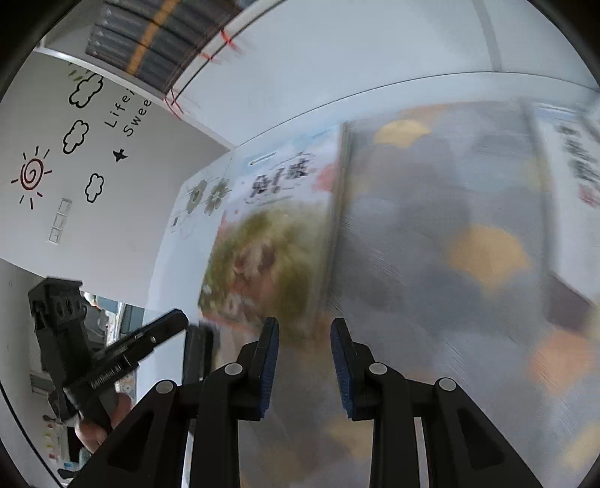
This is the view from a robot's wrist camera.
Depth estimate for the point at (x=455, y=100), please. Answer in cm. The point at (x=455, y=100) sits about 15.3 centimeters away.
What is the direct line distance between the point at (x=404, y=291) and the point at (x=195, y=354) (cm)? Somewhere around 25.1 centimeters.
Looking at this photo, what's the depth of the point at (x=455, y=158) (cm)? I'd say 14.3 centimeters.
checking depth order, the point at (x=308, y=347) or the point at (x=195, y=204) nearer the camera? The point at (x=308, y=347) is closer to the camera.
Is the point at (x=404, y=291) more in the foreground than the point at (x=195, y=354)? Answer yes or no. Yes
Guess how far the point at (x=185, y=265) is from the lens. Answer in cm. The point at (x=185, y=265) sits about 37.8 centimeters away.
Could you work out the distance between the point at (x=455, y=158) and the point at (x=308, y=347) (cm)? 19.4 centimeters or so.
